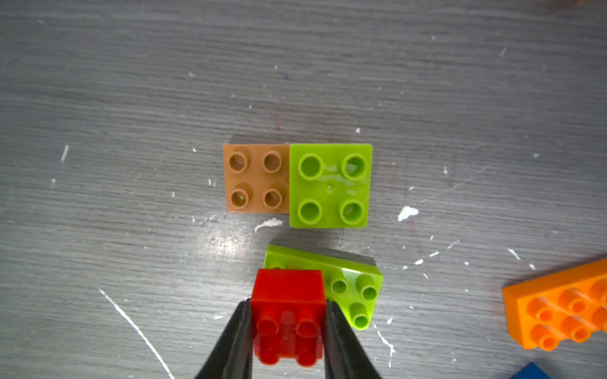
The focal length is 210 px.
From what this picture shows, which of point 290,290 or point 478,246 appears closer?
point 290,290

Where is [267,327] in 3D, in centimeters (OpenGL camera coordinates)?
(-1.2, -5.3, -8.8)

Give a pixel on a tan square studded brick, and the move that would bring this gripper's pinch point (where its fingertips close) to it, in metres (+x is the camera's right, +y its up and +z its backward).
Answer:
(256, 179), offset (-0.019, 0.056, -0.005)

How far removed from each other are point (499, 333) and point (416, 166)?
10.8 cm

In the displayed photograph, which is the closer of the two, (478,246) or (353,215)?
(353,215)

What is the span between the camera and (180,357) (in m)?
0.133

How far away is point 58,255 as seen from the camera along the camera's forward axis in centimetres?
12.2

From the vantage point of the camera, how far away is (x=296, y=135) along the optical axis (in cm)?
10.6

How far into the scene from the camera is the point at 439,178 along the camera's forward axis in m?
0.108

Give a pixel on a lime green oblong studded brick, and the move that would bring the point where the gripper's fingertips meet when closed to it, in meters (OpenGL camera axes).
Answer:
(356, 288), offset (0.031, 0.003, -0.015)

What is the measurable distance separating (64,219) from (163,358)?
0.096m

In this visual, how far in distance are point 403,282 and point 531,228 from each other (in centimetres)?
7.0

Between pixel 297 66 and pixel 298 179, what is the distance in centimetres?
5.4

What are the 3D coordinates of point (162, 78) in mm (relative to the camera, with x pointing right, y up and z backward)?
(-64, 50, -102)

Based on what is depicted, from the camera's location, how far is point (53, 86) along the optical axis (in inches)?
4.11

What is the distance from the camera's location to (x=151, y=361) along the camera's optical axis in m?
0.134

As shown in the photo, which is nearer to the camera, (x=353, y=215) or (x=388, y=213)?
(x=353, y=215)

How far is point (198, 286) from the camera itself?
12.3 cm

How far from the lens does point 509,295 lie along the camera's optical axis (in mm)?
115
